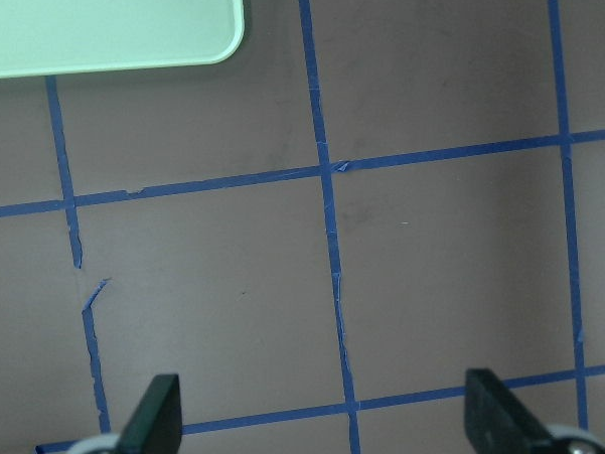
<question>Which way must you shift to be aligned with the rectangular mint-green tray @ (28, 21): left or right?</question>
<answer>Left.</answer>
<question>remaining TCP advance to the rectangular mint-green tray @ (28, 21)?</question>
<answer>0.282m.</answer>
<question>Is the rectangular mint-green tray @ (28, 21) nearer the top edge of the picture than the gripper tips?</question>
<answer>Yes.</answer>
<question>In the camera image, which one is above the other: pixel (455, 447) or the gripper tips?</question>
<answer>The gripper tips.</answer>
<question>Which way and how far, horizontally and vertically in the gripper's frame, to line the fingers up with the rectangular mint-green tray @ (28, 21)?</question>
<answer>Left 0.247m and up 0.204m.</answer>
